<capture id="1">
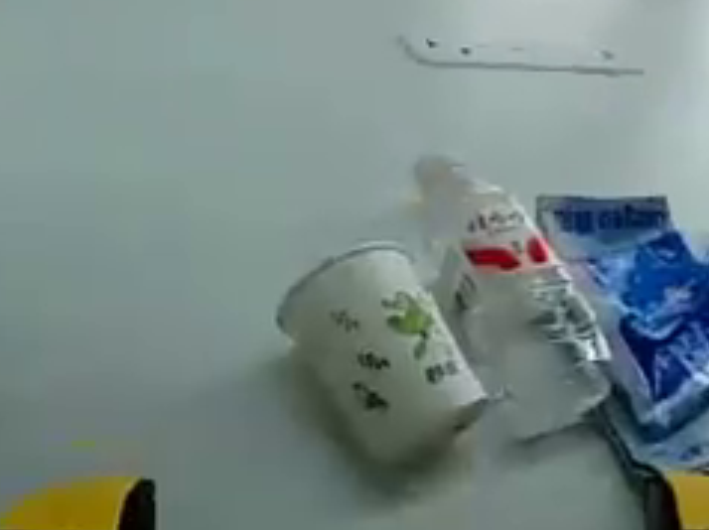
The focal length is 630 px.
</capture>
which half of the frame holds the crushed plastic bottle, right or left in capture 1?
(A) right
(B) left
(A)
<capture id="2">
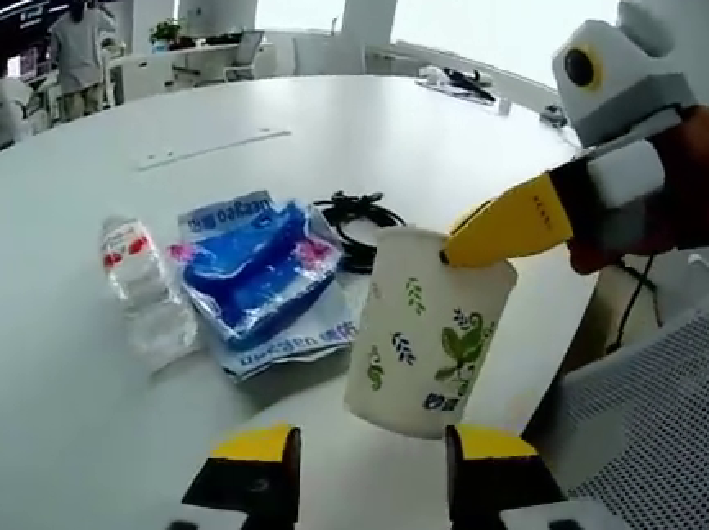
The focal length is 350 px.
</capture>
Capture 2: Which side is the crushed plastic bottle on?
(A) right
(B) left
(B)
